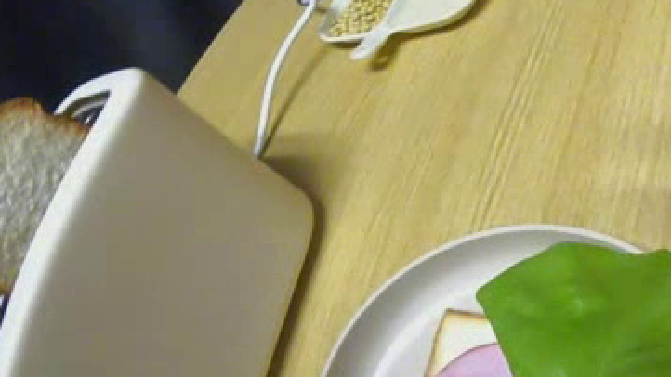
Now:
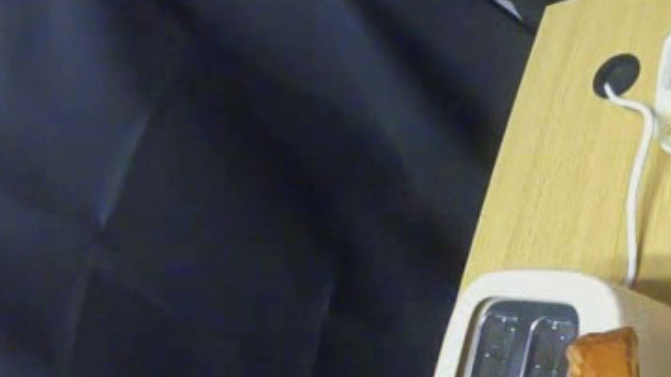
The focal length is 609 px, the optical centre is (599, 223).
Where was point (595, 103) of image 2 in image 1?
[294, 8]
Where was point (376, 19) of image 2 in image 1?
out of view
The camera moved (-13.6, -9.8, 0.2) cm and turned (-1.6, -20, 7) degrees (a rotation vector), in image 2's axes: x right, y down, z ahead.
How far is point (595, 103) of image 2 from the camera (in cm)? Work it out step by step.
Same point in image 1: (294, 8)
Lens distortion: too large to triangulate
Estimated depth ≈ 59.4 cm
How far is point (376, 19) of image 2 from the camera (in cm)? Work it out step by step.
Same point in image 1: out of view, so can't triangulate
Estimated depth ≈ 83.0 cm
